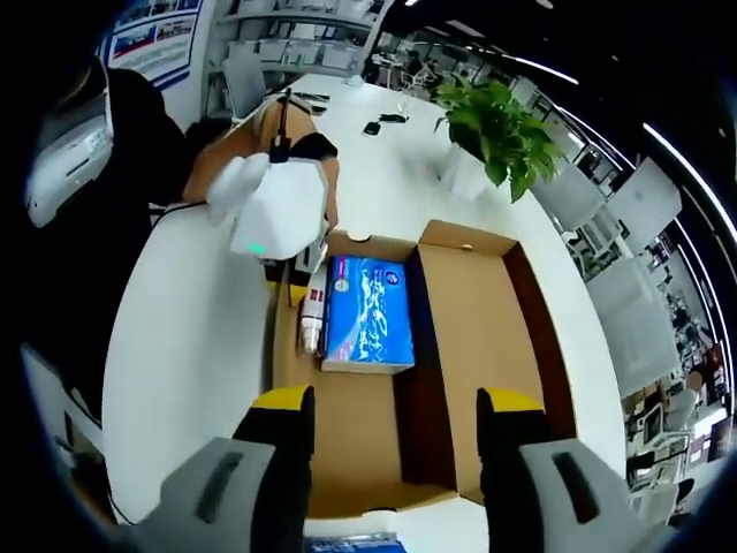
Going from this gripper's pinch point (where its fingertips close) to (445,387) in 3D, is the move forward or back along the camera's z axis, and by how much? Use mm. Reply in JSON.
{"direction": "forward", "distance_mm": 87}

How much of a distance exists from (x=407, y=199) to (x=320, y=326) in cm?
35.8

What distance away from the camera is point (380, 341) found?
256mm

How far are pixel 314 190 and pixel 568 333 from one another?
2.063 feet

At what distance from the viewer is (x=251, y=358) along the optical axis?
9.72 inches

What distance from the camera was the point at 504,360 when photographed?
0.252 m

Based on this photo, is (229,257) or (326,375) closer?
(326,375)

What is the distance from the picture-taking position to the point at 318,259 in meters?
0.248

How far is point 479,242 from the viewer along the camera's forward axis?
0.320 m

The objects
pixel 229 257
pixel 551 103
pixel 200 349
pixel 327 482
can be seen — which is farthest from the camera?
pixel 551 103

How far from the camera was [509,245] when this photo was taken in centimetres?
33.0

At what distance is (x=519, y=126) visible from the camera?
393 millimetres

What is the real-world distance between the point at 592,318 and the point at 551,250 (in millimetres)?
272

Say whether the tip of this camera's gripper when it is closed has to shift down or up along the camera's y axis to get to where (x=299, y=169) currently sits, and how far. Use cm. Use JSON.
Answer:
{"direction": "up", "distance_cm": 13.6}

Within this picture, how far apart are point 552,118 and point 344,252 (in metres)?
6.214

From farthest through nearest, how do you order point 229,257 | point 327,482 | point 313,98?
point 313,98
point 229,257
point 327,482

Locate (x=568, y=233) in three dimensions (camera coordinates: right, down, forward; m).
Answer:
(1.053, -0.276, 1.093)

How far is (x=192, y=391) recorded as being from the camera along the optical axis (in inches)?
7.66

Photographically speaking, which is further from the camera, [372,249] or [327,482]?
[372,249]

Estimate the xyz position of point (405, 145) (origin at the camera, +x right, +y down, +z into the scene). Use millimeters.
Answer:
(66, -438, 700)

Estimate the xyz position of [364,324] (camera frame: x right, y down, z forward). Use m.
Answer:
(-0.023, 0.047, 0.260)

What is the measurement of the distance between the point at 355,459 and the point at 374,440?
0.034 m

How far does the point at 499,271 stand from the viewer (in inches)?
13.05

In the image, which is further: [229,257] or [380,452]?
[229,257]

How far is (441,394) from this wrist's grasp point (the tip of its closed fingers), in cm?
11.4

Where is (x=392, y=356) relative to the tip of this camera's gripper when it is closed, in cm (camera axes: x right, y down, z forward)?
(-0.4, 2.6, 12.5)

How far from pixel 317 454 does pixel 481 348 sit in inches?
8.76
